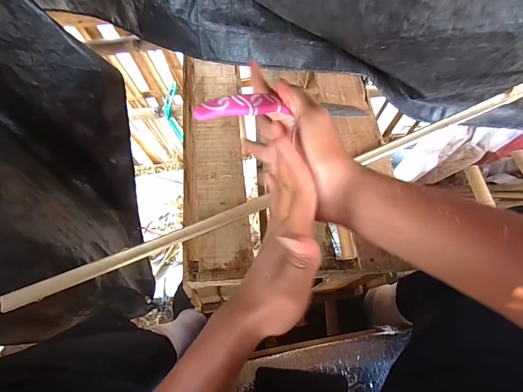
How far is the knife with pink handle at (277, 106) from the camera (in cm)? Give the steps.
Edges: (192, 111), (357, 107)
Physical size ~ 15.3 cm
Apparent size = sqrt((357 - 192)**2 + (111 - 107)**2) = 165 px
Focal length ~ 310 px
Distance = focal length * physical size / apparent size = 310 * 15.3 / 165 = 28.7 cm
